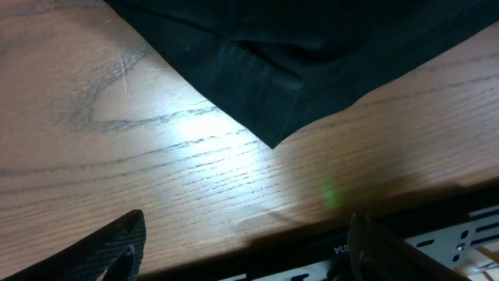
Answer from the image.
<question>For the gripper to line up with the dark cloth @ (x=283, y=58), what vertical move in the gripper's frame is needed? Give it in inches. A rough figure will do.</question>
<answer>up 2</answer>
<question>What is the projected distance from the fingertips to the dark cloth along the approach direction? Give it in inches. A rough figure will do. Leave out the unit.</question>
<answer>3</answer>
<question>Relative to the gripper, is the dark cloth on the left? (Y/N)</question>
<answer>N</answer>
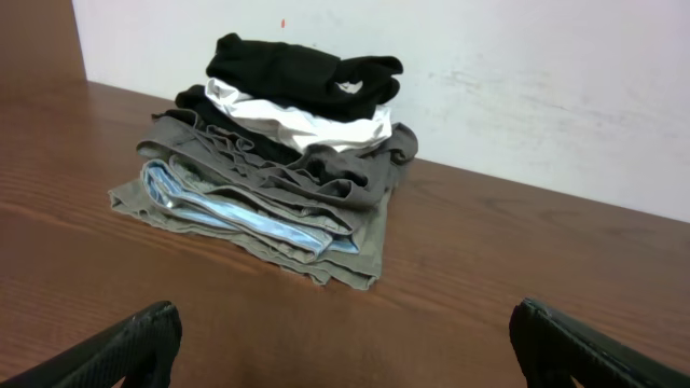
<question>What is the projected distance from the fingertips to the black garment @ (x=286, y=73) along the approach direction? Give it in inches. A rough figure will do. Leave out the unit.</question>
<answer>13</answer>
<question>Relative to the gripper, is the cloth @ (x=295, y=128) on the left? (Y/N)</question>
<answer>Y</answer>
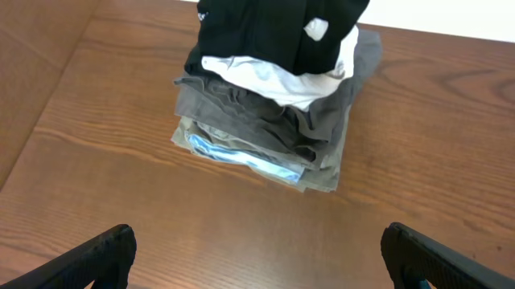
<question>What is the projected distance from the fingertips to the black garment @ (x=253, y=28) along the approach direction? Give it in inches. A rough figure will do. Leave out the unit.</question>
<answer>12</answer>
<question>Relative to the gripper, is the light blue garment @ (x=222, y=155) on the left? (Y/N)</question>
<answer>Y</answer>
